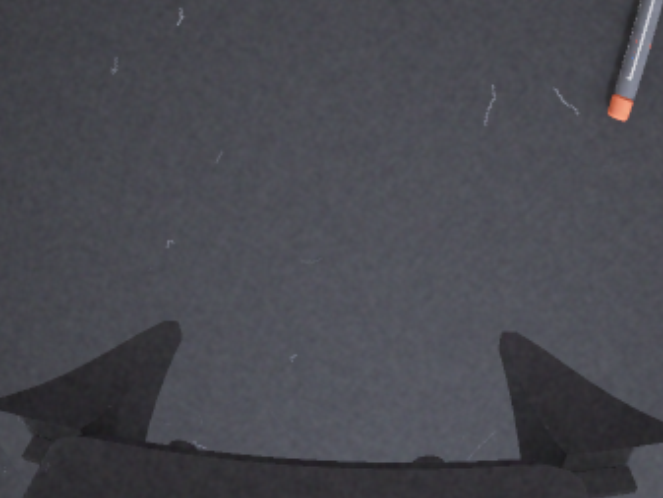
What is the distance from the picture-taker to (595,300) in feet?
0.654

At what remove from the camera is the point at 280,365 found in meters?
0.232

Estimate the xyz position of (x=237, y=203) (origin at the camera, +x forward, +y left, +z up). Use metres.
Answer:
(0.197, 0.038, 0.018)

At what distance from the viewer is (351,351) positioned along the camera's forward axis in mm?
224

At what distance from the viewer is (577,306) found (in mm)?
202

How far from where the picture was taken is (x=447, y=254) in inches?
7.75

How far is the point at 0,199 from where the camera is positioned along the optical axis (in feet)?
0.689

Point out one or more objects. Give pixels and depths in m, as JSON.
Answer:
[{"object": "pen", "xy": [646, 20], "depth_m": 0.138}]

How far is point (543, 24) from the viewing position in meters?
0.152

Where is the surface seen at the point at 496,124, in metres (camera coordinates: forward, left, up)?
(0.171, -0.059, 0.045)

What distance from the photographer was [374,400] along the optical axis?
23.7 cm
